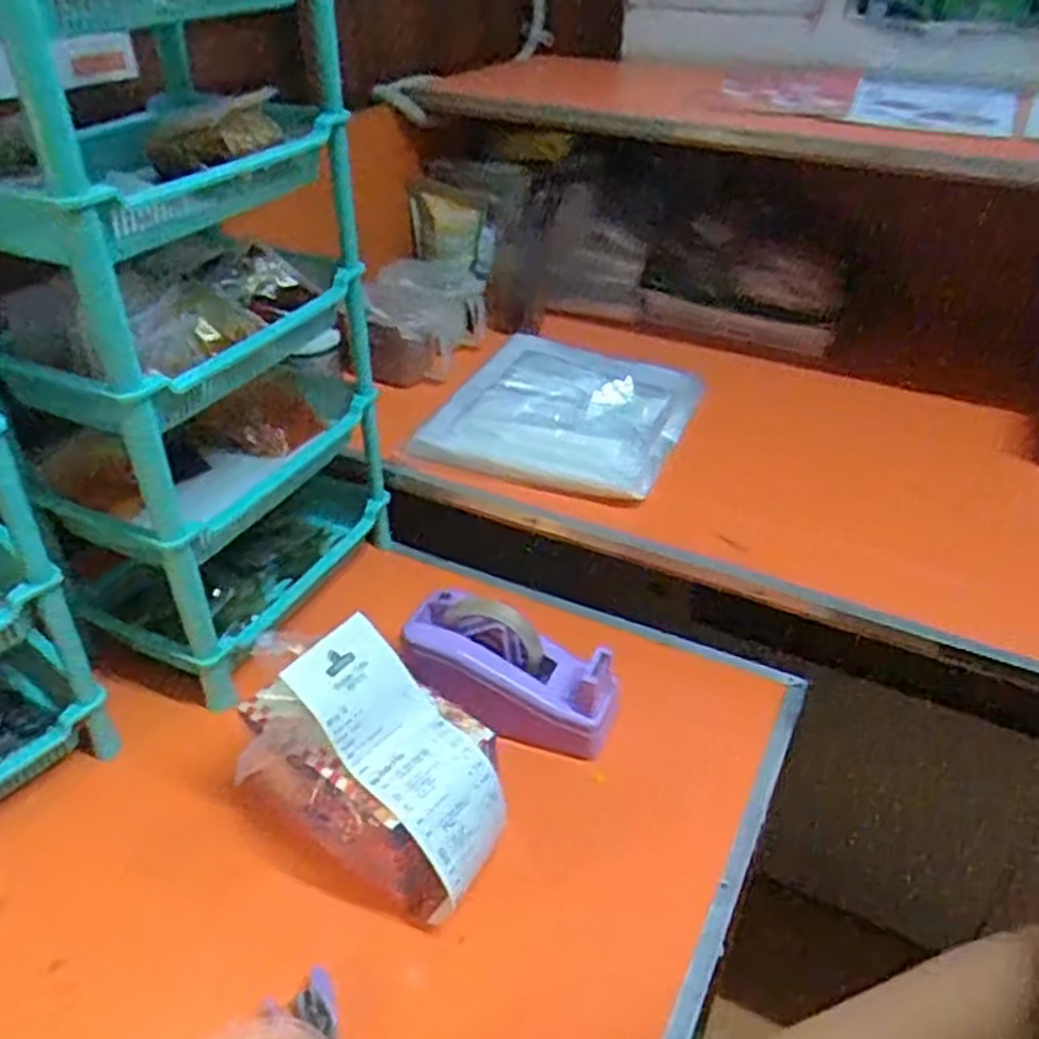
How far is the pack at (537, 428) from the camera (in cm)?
104.1
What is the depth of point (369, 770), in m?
0.59
